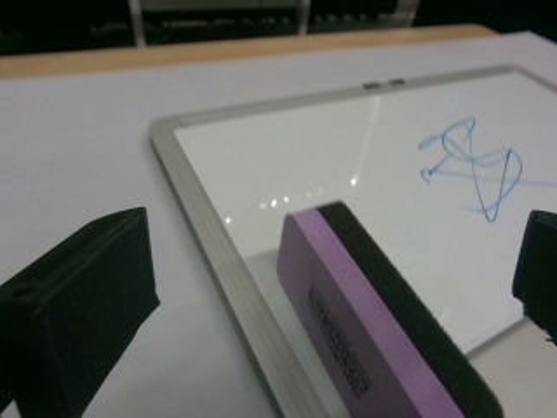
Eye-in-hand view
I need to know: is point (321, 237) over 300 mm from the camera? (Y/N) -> N
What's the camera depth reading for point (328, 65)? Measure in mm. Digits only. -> 423
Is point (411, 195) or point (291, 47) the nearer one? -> point (411, 195)
